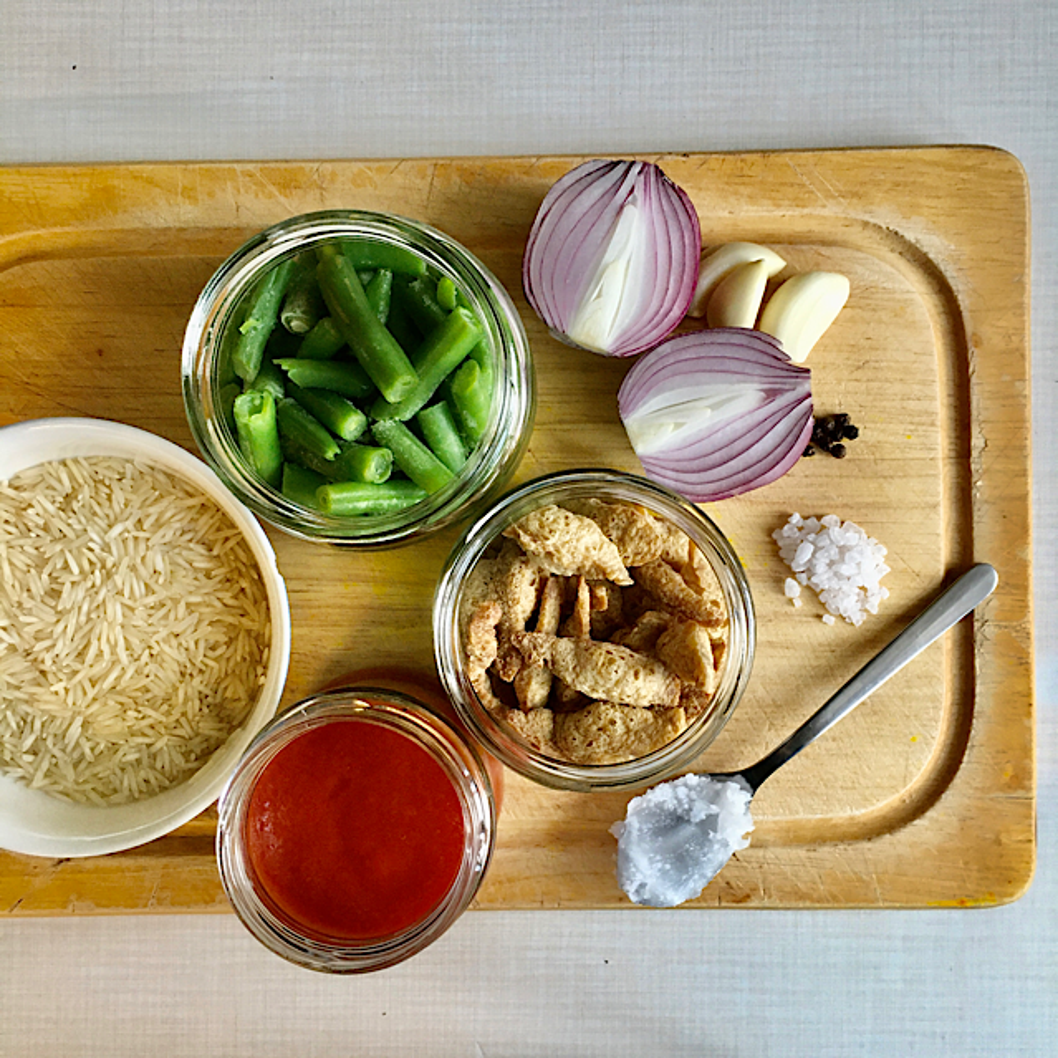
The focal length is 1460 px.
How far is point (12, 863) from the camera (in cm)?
43.7
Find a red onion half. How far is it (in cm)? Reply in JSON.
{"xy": [613, 257], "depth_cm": 40.6}
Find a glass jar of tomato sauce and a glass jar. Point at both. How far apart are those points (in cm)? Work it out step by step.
Glass jar of tomato sauce: pixel (356, 830), depth ≈ 38.2 cm
Glass jar: pixel (484, 307), depth ≈ 38.2 cm
Difference in the image plane ≈ 14.1 cm
Depth difference = 38.2 − 38.2 = 0.0 cm
Straight-line distance = √(difference in the image plane² + depth difference²) = √(14.1² + 0.0²) = 14.1 cm
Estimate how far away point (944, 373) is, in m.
0.428
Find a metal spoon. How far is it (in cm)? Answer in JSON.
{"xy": [711, 805], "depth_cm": 40.8}
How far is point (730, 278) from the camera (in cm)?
41.8
